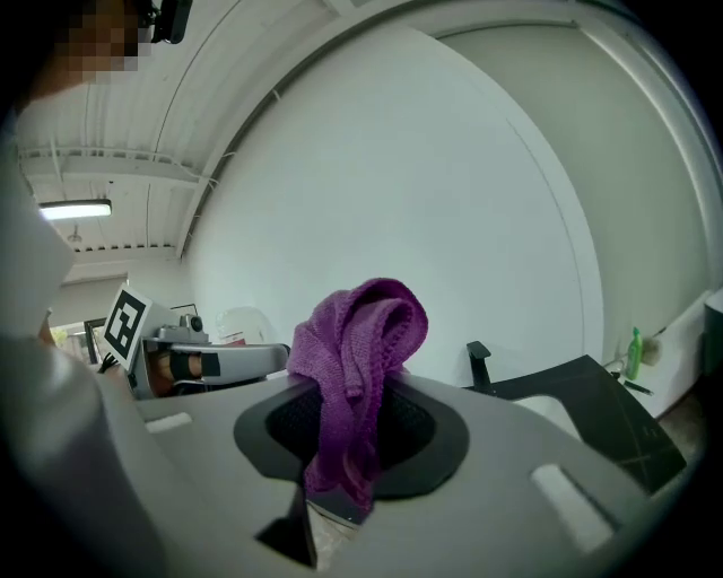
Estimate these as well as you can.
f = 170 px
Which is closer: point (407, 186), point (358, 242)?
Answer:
point (407, 186)
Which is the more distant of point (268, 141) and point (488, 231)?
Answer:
point (268, 141)
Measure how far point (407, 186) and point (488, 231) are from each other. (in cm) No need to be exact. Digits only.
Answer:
31
